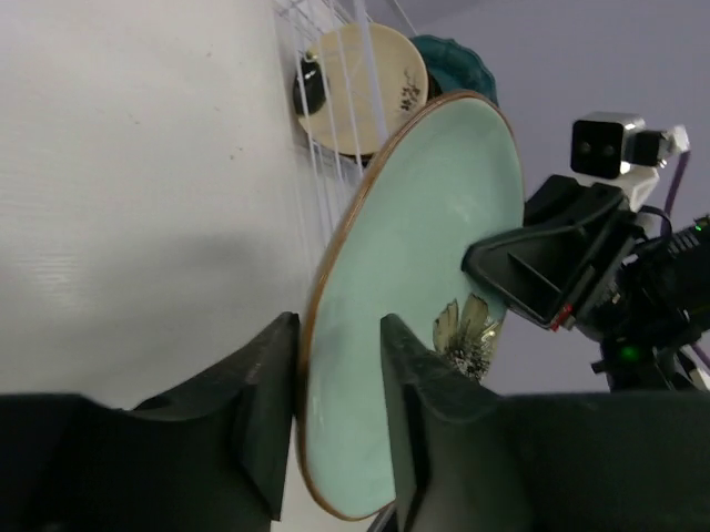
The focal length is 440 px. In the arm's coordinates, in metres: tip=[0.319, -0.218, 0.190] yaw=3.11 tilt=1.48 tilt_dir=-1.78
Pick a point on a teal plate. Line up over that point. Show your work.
Teal plate: at (442, 187)
Going straight down, the gripper lands at: (335, 320)
Gap right in the image ≈ 0.037 m
Gap up in the image ≈ 0.071 m
Image right, in the arm's axes = (cos(yaw), sin(yaw)) = (cos(3.11), sin(3.11)) = (-1.000, 0.032)
Image up, in the arm's axes = (-sin(yaw), cos(yaw)) = (-0.032, -1.000)
Move = gap right × image right + gap up × image up = 0.037 × (-1.000, 0.032) + 0.071 × (-0.032, -1.000) = (-0.039, -0.070) m
New position = tip + move = (0.319, -0.218) + (-0.039, -0.070) = (0.280, -0.288) m
Length of the move = √((-0.039)² + (-0.070)²) = 0.080 m
Lined up before moving (within 0.02 m)? 0.080 ≥ 0.02, so no
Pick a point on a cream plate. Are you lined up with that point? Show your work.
Cream plate: at (403, 78)
Going straight down, the gripper lands at: (335, 320)
Gap right in the image ≈ 0.197 m
Gap up in the image ≈ 0.363 m
Image right, in the arm's axes = (cos(yaw), sin(yaw)) = (cos(3.11), sin(3.11)) = (-1.000, 0.032)
Image up, in the arm's axes = (-sin(yaw), cos(yaw)) = (-0.032, -1.000)
Move = gap right × image right + gap up × image up = 0.197 × (-1.000, 0.032) + 0.363 × (-0.032, -1.000) = (-0.209, -0.357) m
New position = tip + move = (0.319, -0.218) + (-0.209, -0.357) = (0.110, -0.575) m
Length of the move = √((-0.209)² + (-0.357)²) = 0.414 m
Lined up (within 0.02 m)? 0.414 ≥ 0.02, so no
